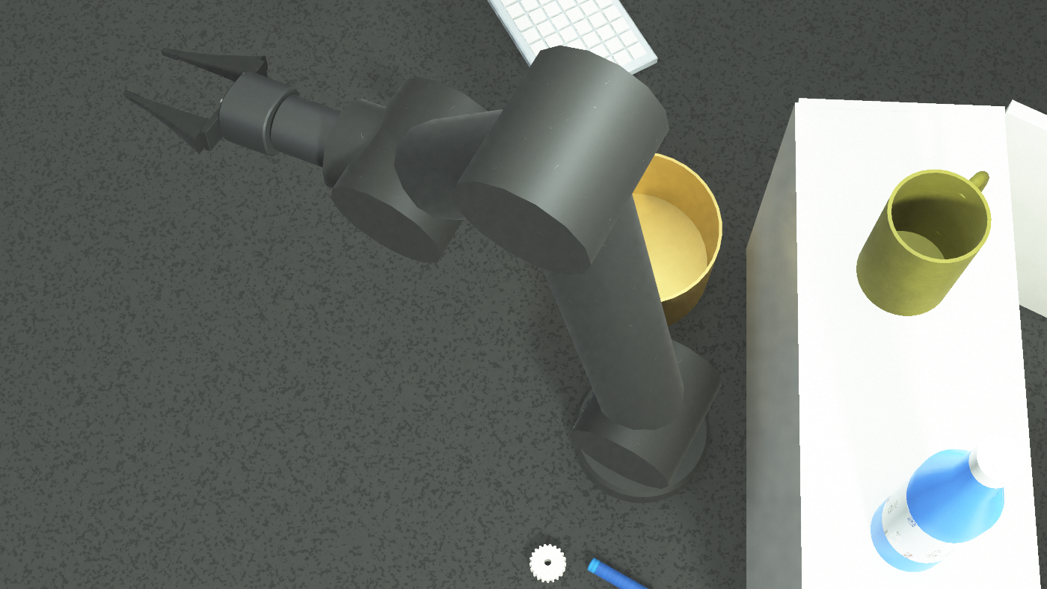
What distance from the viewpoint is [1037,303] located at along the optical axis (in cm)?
143.6

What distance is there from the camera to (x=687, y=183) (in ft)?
4.732

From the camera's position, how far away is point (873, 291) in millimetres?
1107

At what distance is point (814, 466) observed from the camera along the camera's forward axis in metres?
1.074

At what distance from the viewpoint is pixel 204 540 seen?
1387mm

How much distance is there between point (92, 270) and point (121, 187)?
102 mm

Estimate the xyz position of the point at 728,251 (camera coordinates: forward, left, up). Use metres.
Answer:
(1.489, -0.221, 0.046)

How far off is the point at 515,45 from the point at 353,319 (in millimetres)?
376

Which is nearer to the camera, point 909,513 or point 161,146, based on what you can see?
point 909,513

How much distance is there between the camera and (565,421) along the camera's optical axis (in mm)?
1424

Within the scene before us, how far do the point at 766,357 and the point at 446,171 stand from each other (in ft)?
1.424

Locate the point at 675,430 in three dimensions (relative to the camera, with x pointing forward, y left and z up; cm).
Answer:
(127.2, -14.0, -12.6)

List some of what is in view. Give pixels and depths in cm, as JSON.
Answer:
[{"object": "bottle", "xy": [946, 503], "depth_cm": 89.8}, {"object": "gear", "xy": [544, 569], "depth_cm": 135.6}]

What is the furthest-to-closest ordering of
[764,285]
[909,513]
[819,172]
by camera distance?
[764,285], [819,172], [909,513]

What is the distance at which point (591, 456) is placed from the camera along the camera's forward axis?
4.401ft

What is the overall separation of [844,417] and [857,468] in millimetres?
42

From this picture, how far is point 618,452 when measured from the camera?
1279 mm

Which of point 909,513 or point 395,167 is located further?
point 395,167
